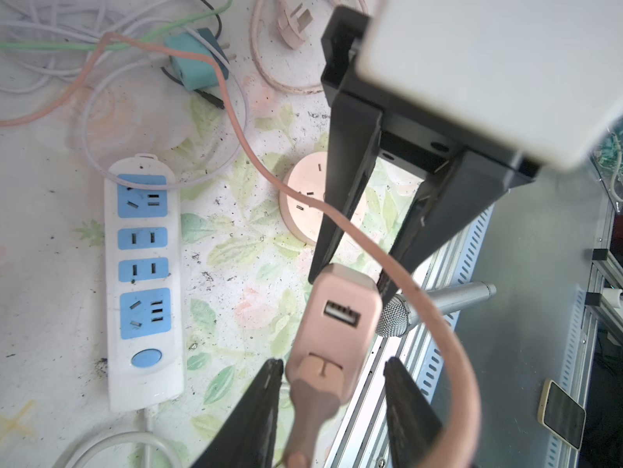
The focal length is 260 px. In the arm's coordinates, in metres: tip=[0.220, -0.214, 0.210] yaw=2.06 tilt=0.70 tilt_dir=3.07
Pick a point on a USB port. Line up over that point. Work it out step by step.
USB port: pixel (341, 312)
Spot straight below the gripper: (331, 377)
Offset right in the picture ≈ 0.001 m
Offset up in the picture ≈ 0.021 m
Picture right, in the arm's axes = (cos(yaw), sin(yaw)) = (cos(2.06), sin(2.06)) = (-0.470, 0.883)
Picture up, in the arm's axes = (-sin(yaw), cos(yaw)) = (-0.883, -0.470)
Move = offset right * picture right + offset up * picture up = 0.001 * (-0.470, 0.883) + 0.021 * (-0.883, -0.470) = (-0.019, -0.009) m
Goal = tip + move = (0.220, -0.214) + (-0.019, -0.009) = (0.201, -0.223) m
Length of the move = sqrt((-0.019)^2 + (-0.009)^2) = 0.021 m
Lined up already (within 0.02 m)? 0.021 >= 0.02, so no
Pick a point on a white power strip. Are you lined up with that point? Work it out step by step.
White power strip: pixel (141, 213)
Spot straight below the gripper: (331, 377)
Offset right in the picture ≈ -0.094 m
Offset up in the picture ≈ 0.074 m
Picture right, in the arm's axes = (cos(yaw), sin(yaw)) = (cos(2.06), sin(2.06)) = (-0.470, 0.883)
Picture up, in the arm's axes = (-sin(yaw), cos(yaw)) = (-0.883, -0.470)
Move = offset right * picture right + offset up * picture up = -0.094 * (-0.470, 0.883) + 0.074 * (-0.883, -0.470) = (-0.021, -0.118) m
Goal = tip + move = (0.220, -0.214) + (-0.021, -0.118) = (0.199, -0.332) m
Length of the move = sqrt((-0.021)^2 + (-0.118)^2) = 0.120 m
Lined up (within 0.02 m)? 0.120 >= 0.02, so no
